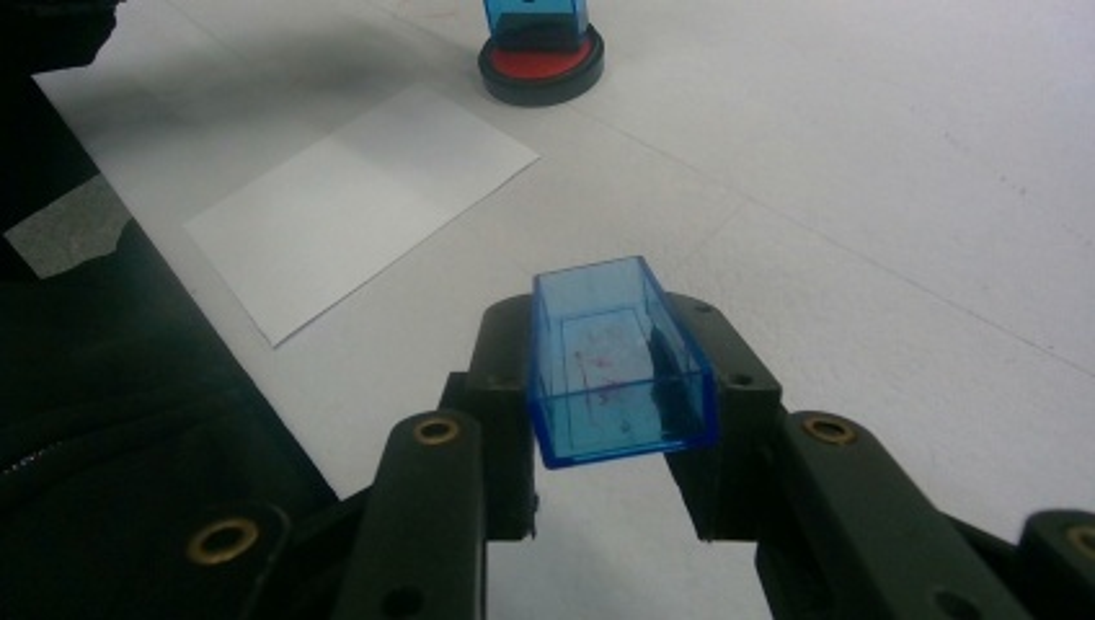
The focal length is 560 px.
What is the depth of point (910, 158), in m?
0.245
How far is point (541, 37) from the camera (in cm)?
29.4
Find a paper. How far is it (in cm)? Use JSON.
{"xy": [308, 231], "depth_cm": 26.4}
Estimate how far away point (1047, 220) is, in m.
0.219
